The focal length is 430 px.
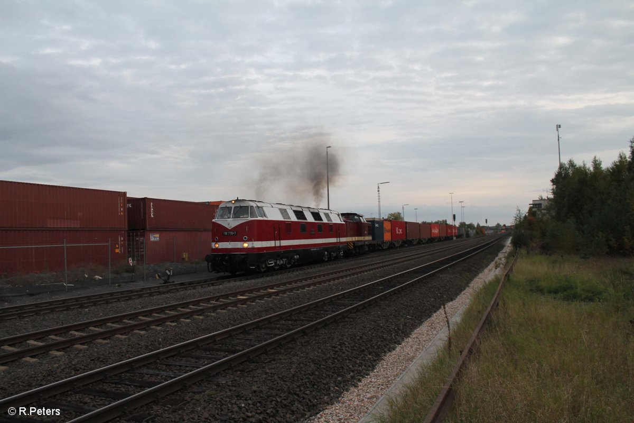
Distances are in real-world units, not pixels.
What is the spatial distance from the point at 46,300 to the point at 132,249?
1393 centimetres

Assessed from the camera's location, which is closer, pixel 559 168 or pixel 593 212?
pixel 593 212

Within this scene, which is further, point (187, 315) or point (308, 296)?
point (308, 296)

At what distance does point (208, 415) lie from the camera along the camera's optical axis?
5.04 metres

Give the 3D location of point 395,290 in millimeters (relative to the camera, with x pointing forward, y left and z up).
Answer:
(14711, -2683, -2683)

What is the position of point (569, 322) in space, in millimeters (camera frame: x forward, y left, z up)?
(8406, -4930, -2163)

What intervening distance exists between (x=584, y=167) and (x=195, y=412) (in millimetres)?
44292

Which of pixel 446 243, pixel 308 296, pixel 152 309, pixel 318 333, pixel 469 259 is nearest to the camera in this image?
pixel 318 333

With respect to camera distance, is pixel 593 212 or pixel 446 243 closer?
pixel 593 212

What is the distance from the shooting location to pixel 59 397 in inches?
216

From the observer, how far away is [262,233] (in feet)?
66.2

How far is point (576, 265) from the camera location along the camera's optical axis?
2067 centimetres

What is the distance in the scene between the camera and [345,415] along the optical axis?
5277mm

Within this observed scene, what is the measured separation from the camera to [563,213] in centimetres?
3906

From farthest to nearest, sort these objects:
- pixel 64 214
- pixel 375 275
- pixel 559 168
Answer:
pixel 559 168, pixel 64 214, pixel 375 275

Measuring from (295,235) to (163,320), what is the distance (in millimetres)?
13924

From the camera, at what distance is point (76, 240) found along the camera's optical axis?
24.4 metres

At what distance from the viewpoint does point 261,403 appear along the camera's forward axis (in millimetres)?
5406

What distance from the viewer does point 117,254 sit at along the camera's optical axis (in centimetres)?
2623

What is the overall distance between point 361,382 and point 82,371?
13.9 ft

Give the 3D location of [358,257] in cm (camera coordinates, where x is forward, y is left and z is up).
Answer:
(3447, -332, -370)

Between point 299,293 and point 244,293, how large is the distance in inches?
71.6

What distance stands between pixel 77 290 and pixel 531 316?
16552 millimetres
